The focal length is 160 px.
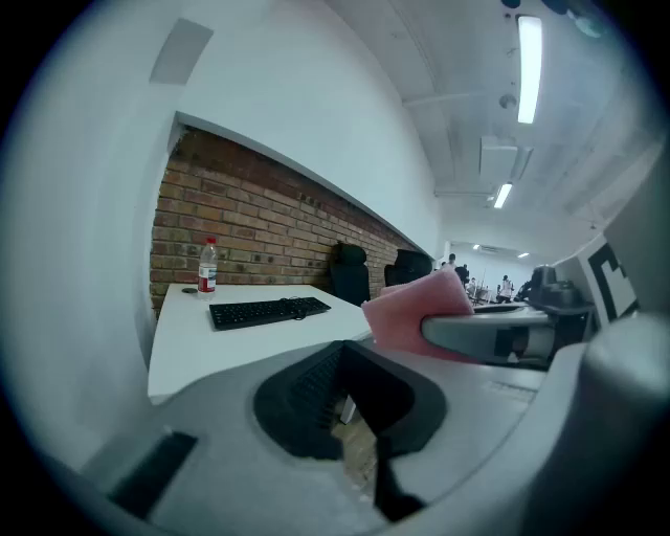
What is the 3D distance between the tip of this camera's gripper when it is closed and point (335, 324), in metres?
0.484

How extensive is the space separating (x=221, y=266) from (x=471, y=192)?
4.285 m

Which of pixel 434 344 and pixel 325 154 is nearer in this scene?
pixel 434 344

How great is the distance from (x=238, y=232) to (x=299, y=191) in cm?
44.8

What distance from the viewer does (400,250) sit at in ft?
4.304

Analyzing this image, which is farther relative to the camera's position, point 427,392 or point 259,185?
point 259,185

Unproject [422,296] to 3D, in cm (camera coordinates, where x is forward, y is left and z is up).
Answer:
(13.5, -7.7, -2.8)

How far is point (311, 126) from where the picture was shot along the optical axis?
2.266 ft

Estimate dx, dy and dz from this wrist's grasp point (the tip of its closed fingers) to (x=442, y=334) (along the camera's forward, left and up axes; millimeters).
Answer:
(2, -77, -3)

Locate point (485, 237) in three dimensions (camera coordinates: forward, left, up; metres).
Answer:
(3.039, -3.588, 0.718)

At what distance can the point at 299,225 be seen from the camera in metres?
0.960

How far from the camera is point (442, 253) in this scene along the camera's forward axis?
386.0cm

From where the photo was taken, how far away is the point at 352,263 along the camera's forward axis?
1.225 metres

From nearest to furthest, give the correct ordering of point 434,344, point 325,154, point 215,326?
point 434,344 → point 215,326 → point 325,154

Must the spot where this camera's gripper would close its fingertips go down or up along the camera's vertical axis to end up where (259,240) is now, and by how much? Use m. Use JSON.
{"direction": "up", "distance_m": 0.193}

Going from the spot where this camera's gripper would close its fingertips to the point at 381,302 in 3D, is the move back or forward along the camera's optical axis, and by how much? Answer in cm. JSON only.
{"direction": "forward", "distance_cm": 4.7}

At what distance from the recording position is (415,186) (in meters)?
1.988

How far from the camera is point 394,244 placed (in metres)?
2.078

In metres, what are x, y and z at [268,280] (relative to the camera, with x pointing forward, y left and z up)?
(0.868, 0.409, -0.080)

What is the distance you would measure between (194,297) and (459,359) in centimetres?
72.9

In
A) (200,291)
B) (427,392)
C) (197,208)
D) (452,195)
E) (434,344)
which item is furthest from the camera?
(452,195)

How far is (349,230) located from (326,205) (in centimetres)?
32.4

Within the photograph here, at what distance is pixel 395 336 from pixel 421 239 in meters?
2.852

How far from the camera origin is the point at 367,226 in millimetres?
1523

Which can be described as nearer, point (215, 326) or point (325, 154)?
point (215, 326)

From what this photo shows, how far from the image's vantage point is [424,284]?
0.135 m

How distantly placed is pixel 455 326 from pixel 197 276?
884 millimetres
